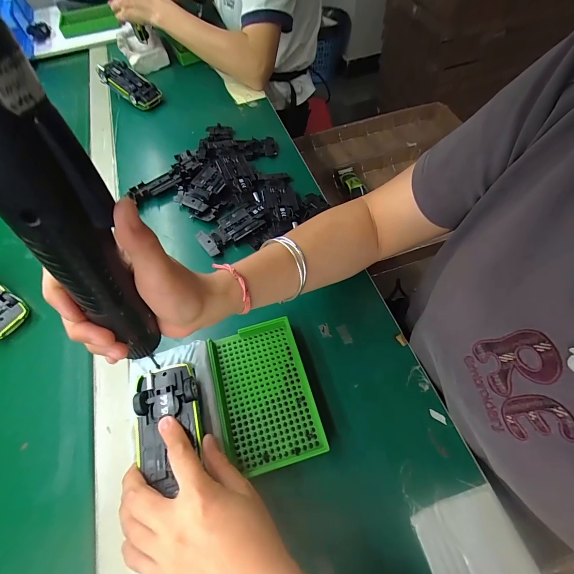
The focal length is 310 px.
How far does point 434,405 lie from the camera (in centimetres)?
30.9

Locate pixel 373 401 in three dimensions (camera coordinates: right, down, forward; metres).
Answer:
(0.092, 0.122, 0.325)

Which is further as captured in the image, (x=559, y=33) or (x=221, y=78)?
(x=559, y=33)

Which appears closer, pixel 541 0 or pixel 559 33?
pixel 541 0

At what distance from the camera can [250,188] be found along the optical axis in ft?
1.50

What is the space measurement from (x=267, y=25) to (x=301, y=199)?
0.38m

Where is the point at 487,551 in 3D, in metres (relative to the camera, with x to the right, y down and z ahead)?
(0.166, 0.219, 0.254)

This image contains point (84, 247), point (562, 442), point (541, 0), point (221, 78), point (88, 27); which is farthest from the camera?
point (541, 0)

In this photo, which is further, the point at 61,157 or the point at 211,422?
the point at 211,422

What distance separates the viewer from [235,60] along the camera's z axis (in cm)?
57.2

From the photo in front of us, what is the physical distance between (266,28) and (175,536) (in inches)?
29.48

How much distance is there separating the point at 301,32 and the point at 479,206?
2.100ft

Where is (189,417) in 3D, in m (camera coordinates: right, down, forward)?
(-0.085, 0.114, 0.267)

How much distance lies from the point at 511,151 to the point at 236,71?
56.3 cm

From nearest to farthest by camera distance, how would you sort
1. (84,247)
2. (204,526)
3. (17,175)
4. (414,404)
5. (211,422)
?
(17,175)
(84,247)
(204,526)
(211,422)
(414,404)

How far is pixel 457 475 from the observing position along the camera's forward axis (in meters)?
0.28

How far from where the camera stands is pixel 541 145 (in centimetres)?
19.1

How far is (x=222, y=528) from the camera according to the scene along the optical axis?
0.20 m

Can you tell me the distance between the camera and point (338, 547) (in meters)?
0.27

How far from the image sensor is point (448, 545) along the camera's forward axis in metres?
0.26

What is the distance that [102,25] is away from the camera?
815 mm

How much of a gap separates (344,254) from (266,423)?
0.19 m

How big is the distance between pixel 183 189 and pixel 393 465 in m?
0.45
